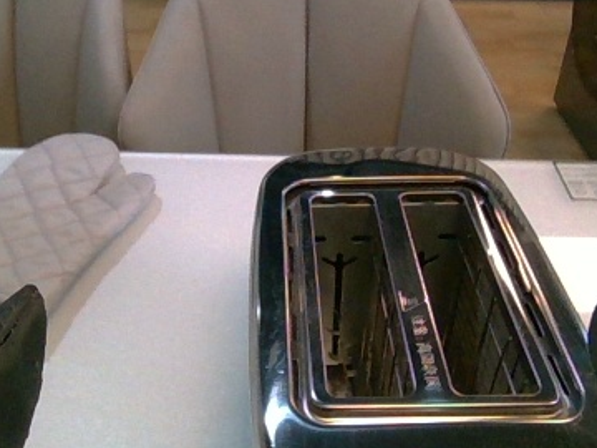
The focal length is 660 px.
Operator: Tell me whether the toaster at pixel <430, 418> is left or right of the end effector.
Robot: right
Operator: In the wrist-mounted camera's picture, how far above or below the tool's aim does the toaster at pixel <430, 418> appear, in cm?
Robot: down: 15.2 centimeters
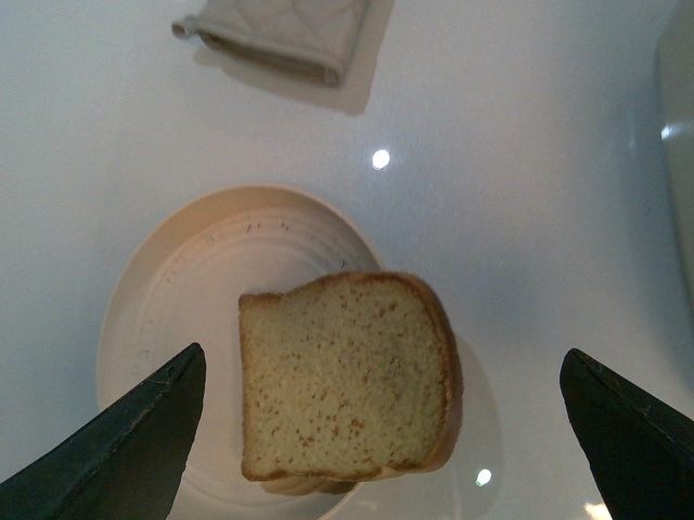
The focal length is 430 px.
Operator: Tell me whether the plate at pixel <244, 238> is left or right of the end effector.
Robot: left
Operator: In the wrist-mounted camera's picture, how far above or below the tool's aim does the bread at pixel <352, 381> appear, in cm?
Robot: down: 9.4 centimeters
